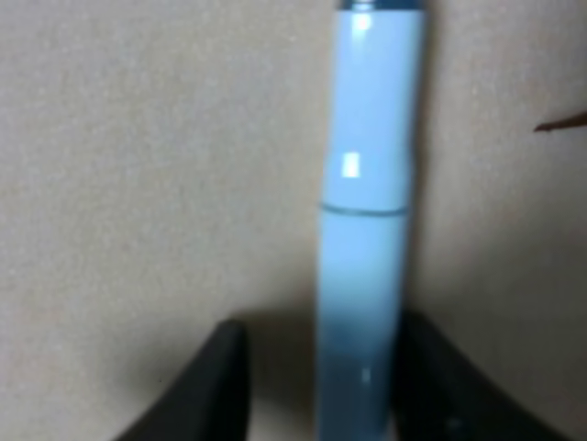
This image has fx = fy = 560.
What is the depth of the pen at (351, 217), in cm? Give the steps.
Real size ≈ 1.7 cm
Endpoints: (318, 215), (408, 223)
Size in pixels = √((408 − 318)² + (223 − 215)²) = 90 px
Depth = focal length × real size / size in pixels = 560 × 1.7 / 90 = 10.6 cm
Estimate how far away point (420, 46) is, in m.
0.10
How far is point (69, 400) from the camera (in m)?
0.14
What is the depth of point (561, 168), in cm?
10.8
